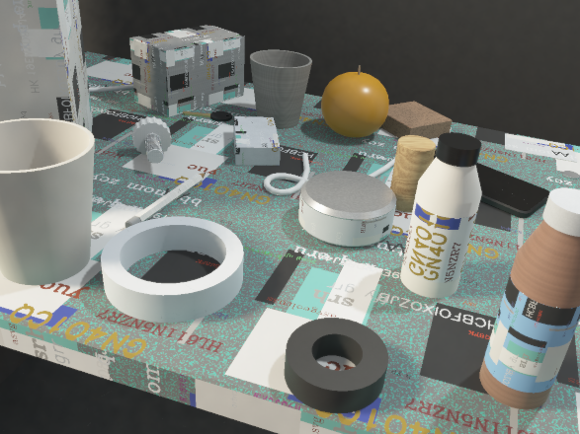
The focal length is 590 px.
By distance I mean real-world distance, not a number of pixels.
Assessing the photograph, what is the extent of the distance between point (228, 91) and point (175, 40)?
9.6 cm

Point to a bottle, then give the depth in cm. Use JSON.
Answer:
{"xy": [443, 218], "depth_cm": 41.0}

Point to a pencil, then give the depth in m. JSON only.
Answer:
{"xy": [165, 200], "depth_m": 0.535}

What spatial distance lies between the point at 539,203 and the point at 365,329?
291mm

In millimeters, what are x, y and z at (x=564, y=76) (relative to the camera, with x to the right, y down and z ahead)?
(428, -220, 889)

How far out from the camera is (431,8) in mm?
914

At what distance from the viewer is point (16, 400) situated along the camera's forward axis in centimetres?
120.6

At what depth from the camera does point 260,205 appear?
552mm

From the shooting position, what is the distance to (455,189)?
1.317 ft

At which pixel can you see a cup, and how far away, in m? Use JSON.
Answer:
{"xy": [280, 85], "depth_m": 0.677}

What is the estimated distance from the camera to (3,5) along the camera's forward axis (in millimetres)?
427

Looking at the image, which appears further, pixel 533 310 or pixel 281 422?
pixel 281 422

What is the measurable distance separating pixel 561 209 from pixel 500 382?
0.397 feet

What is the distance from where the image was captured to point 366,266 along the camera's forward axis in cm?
47.7

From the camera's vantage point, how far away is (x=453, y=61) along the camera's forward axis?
940mm

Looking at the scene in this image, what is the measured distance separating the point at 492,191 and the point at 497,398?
0.913ft

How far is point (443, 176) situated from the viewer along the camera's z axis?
0.403 m

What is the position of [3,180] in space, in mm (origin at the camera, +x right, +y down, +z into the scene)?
(-177, -23, 378)

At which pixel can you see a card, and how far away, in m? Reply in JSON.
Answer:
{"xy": [539, 147], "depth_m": 0.716}
